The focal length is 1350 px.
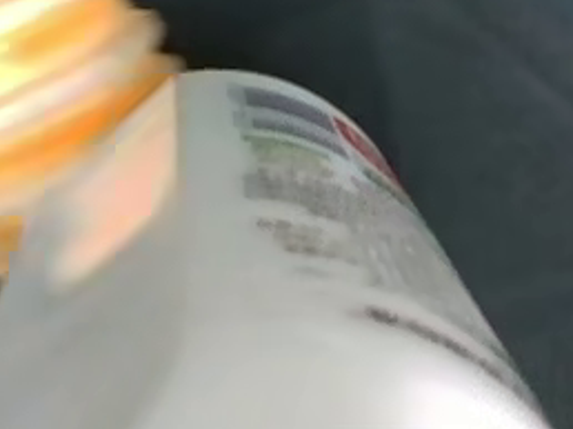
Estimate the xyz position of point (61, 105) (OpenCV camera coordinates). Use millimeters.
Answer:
(-47, -23, 280)

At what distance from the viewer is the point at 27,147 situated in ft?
0.92

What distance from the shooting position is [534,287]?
0.35m

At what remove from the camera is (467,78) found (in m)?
0.33

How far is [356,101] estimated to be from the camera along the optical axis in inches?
12.80

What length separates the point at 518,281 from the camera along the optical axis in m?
0.35

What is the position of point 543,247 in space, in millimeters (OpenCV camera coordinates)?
(65, 8, 351)

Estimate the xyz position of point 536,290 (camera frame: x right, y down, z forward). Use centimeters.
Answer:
(6.4, 1.9, 35.3)

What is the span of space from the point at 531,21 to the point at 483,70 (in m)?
0.02

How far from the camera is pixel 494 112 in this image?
336 mm

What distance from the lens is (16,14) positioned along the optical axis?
0.914 ft

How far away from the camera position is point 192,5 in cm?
31.4

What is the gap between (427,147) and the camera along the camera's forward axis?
1.094ft
